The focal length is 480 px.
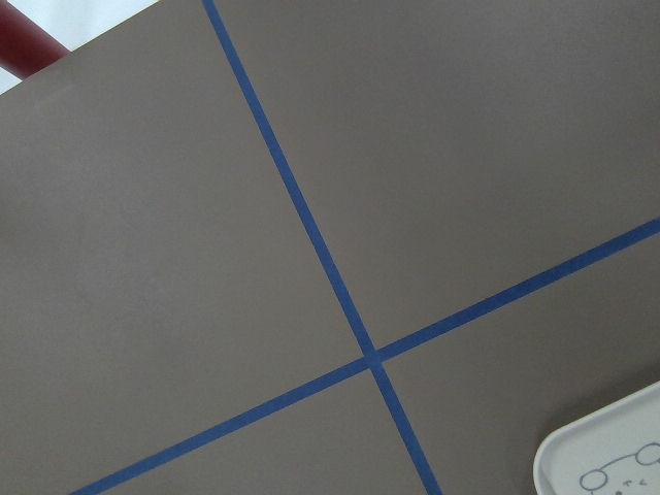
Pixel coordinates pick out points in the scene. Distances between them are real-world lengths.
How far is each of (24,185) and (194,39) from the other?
217 mm

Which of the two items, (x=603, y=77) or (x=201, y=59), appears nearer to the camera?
(x=603, y=77)

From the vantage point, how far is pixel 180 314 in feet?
1.351

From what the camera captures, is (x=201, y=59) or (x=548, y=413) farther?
(x=201, y=59)

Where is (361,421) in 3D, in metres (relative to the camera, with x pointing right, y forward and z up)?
(0.024, 0.367, -0.131)

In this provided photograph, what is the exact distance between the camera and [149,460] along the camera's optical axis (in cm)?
39.5

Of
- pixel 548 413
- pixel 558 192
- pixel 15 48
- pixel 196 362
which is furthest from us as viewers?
pixel 15 48

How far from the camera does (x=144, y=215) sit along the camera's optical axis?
0.434 m

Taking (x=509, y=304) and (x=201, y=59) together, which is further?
(x=201, y=59)

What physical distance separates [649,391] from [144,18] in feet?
1.760

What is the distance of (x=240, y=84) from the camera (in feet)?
1.435

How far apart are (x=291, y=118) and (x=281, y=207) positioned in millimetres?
82

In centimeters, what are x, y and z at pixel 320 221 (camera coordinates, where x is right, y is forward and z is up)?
(-0.9, 40.1, 2.4)

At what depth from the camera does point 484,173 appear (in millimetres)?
382

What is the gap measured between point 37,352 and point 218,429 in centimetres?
18.7

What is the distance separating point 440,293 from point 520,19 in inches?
9.37

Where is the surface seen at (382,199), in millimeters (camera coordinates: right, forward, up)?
(42, 394, 42)

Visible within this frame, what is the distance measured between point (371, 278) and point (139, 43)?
1.064 ft

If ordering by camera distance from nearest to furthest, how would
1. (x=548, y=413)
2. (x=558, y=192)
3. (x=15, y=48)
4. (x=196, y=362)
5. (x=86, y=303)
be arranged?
(x=548, y=413) < (x=558, y=192) < (x=196, y=362) < (x=86, y=303) < (x=15, y=48)

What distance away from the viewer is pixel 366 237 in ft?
1.284

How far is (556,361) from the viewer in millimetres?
348

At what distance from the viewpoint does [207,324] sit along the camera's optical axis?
405 mm

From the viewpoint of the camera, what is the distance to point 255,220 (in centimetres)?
41.3
